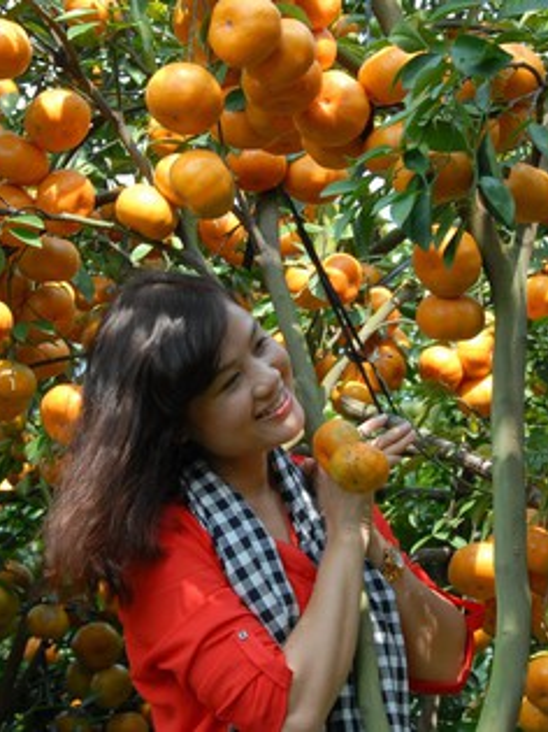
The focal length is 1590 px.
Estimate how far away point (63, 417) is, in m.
2.93
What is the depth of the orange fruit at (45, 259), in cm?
287.1
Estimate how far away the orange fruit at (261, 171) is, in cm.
246.7
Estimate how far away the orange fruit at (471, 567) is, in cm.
262.3
